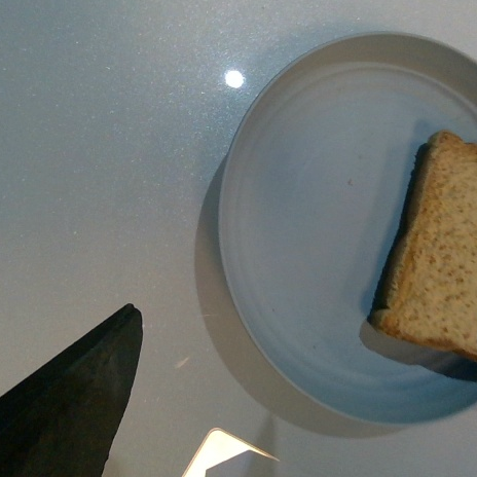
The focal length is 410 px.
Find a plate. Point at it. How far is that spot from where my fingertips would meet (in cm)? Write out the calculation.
Where the fingertips would meet: pixel (306, 322), depth ≈ 10.2 cm
Plate: pixel (327, 142), depth ≈ 21.6 cm
Forward = object depth - fingertip depth = 21.6 - 10.2 = 11.4 cm
Right of the fingertips ≈ 2.1 cm
Down from the fingertips ≈ -7.1 cm
Distance = √(forward² + right² + down²) = √(11.4² + 2.1² + (-7.1)²) = 13.6 cm
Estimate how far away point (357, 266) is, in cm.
21.7
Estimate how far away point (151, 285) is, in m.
0.197
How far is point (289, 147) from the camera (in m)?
0.210
